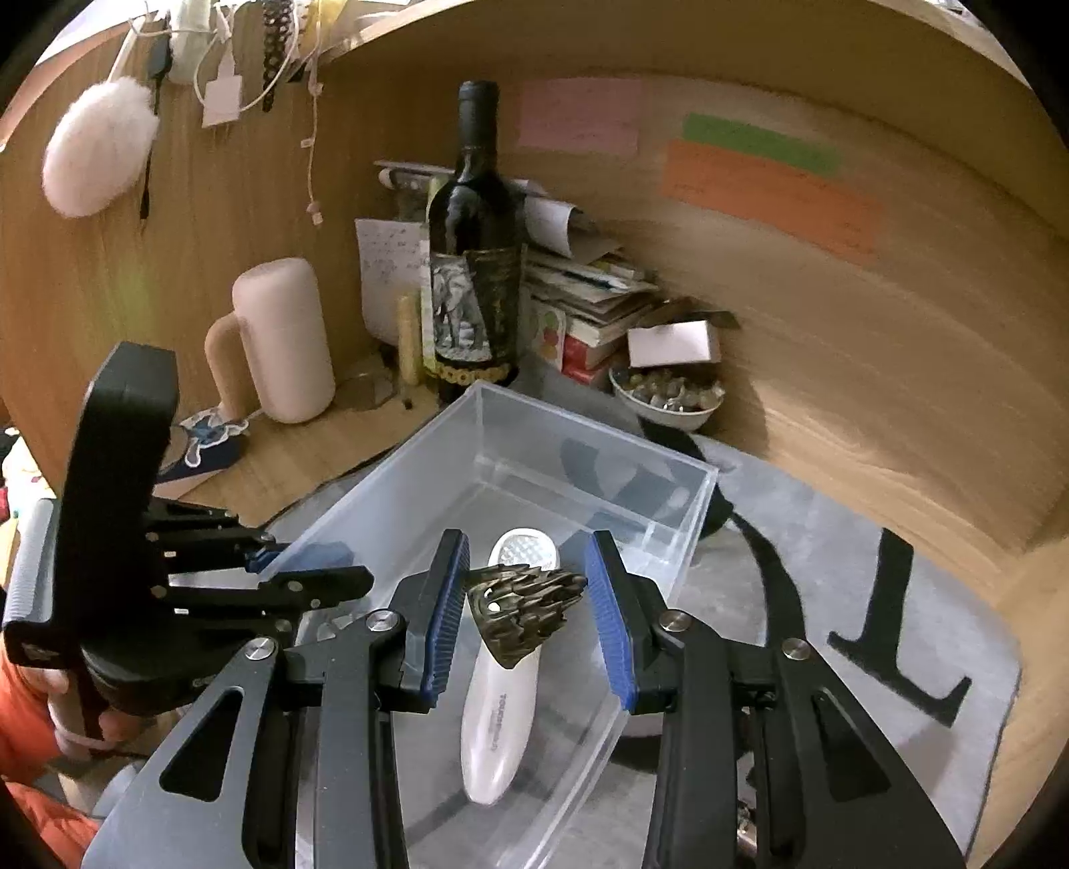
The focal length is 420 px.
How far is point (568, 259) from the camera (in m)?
0.305
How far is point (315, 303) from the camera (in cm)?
30.0
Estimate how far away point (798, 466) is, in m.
0.323
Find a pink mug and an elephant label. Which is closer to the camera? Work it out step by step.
Pink mug: pixel (284, 341), depth ~ 28.5 cm
Elephant label: pixel (474, 267), depth ~ 25.0 cm
Comparison: 25.0 < 28.5
Closer: elephant label
